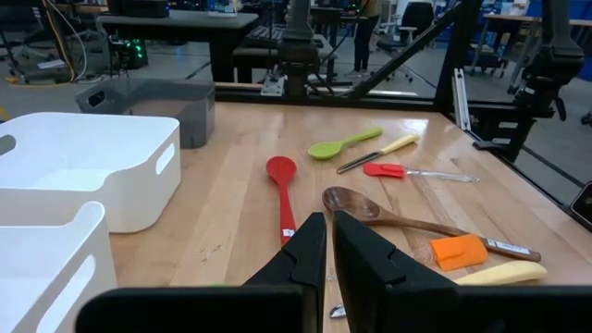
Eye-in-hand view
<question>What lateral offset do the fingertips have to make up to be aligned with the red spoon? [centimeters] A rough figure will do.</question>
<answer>4cm left or so.</answer>
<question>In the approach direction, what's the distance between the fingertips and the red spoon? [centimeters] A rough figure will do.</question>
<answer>Approximately 31cm.</answer>
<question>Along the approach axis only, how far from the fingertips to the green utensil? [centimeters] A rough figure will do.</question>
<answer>About 37cm, forward only.</answer>
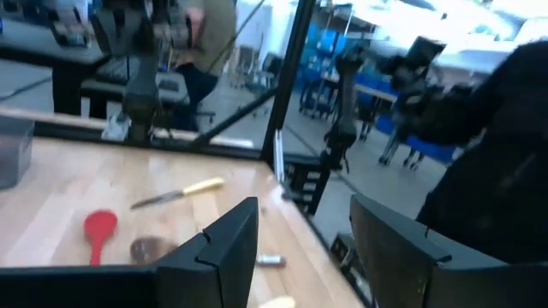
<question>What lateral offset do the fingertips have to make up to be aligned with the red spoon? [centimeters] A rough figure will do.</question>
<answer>28cm left or so.</answer>
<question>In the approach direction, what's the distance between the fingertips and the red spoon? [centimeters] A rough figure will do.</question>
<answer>Approximately 26cm.</answer>
